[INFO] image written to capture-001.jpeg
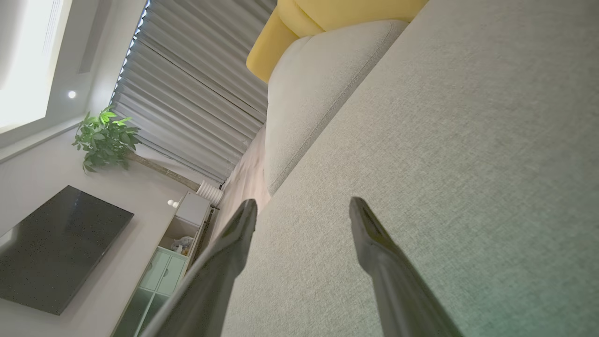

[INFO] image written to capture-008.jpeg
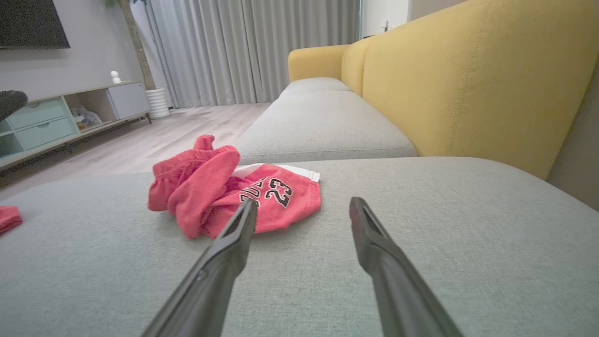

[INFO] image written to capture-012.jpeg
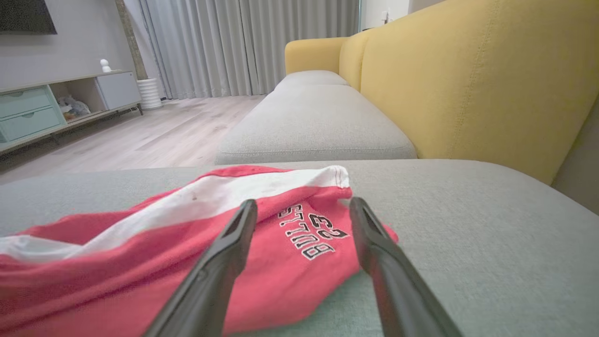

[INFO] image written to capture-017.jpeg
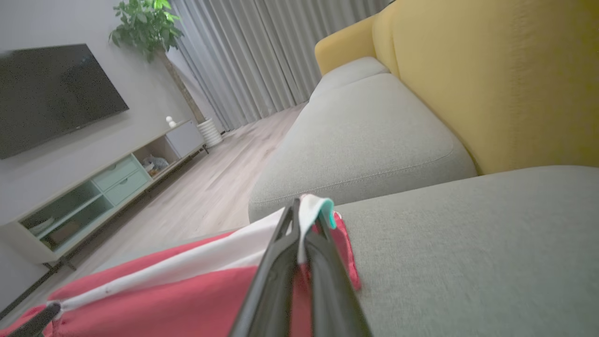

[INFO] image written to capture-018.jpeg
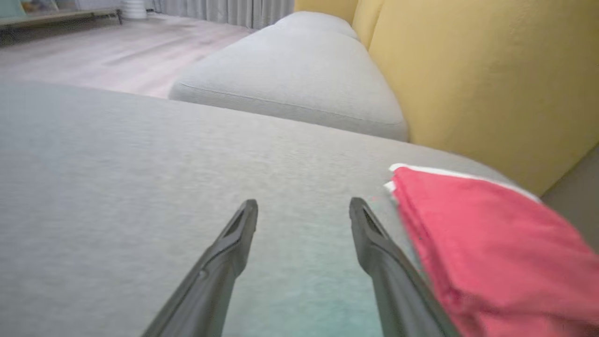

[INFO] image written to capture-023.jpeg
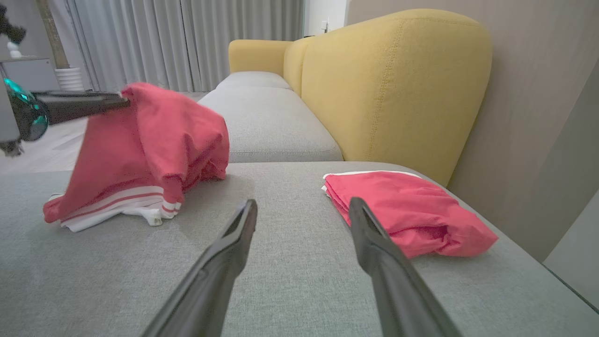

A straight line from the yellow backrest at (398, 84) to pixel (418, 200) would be 1.2 feet long.
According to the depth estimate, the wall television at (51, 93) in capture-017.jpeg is 6.0 feet from the camera.
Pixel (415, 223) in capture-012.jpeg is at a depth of 0.8 feet.
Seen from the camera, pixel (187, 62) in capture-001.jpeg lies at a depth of 10.3 feet.
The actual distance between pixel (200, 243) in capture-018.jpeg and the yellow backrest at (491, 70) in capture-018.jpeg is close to 1.6 feet.
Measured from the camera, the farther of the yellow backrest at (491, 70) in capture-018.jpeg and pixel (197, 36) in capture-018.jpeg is pixel (197, 36) in capture-018.jpeg.
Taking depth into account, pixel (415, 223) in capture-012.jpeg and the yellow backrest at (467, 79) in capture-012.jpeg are 1.3 feet apart.
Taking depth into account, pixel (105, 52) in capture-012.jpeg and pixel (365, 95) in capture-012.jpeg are 9.8 feet apart.
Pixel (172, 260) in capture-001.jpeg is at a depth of 7.3 feet.
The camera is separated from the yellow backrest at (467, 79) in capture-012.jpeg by 1.5 feet.
